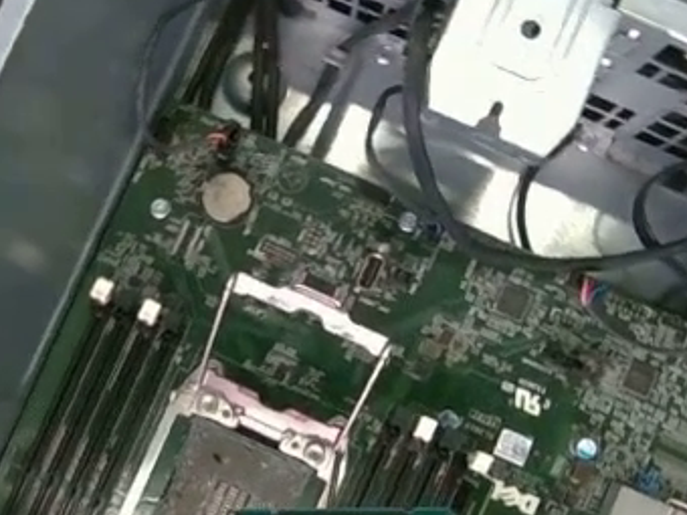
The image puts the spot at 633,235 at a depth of 34.6 cm.
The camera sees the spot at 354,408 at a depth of 31.7 cm.
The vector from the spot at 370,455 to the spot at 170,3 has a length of 18.7 cm.
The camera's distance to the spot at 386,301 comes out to 32.4 cm.
